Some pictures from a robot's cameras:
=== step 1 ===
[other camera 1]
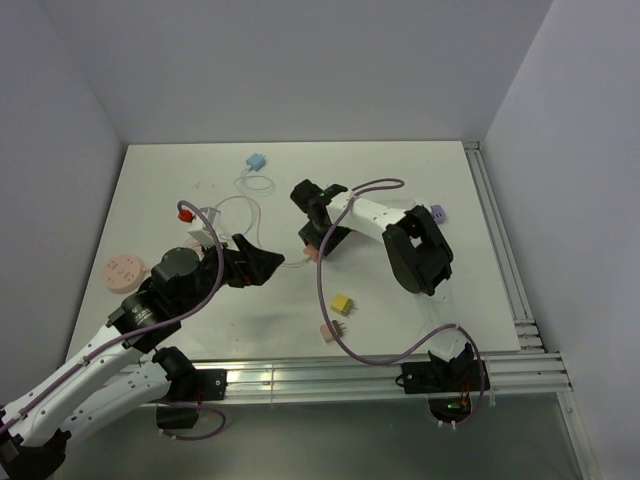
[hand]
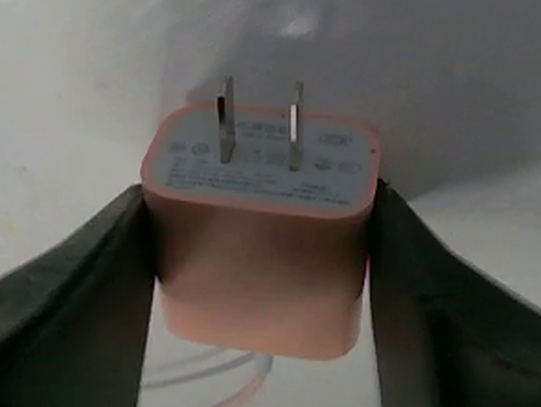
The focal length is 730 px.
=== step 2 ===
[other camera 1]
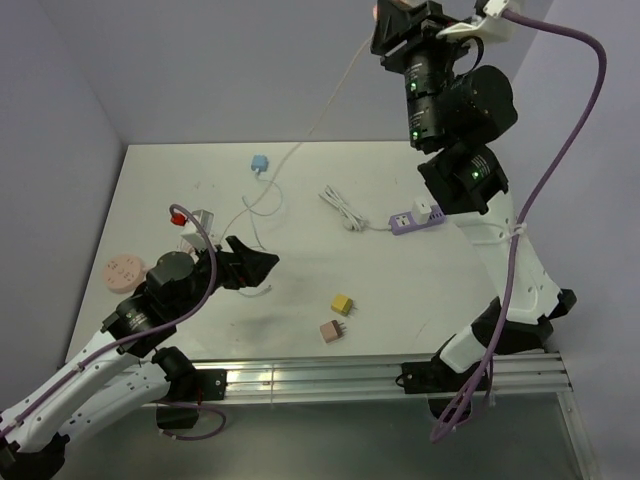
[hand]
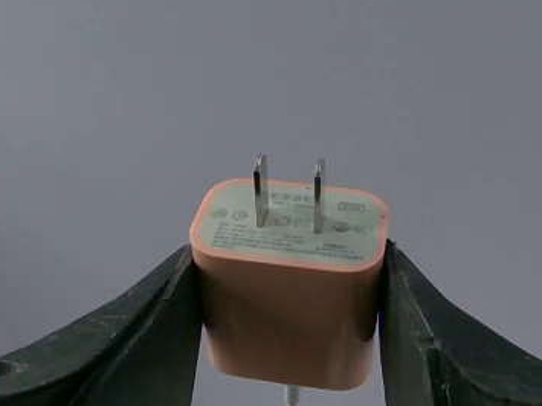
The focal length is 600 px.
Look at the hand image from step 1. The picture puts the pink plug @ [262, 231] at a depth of 126 mm.
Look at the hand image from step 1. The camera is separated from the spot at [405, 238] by 113 mm.
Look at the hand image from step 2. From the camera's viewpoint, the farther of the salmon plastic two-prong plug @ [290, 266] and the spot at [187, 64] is the spot at [187, 64].
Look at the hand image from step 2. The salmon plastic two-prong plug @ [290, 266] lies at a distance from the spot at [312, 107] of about 427 mm.
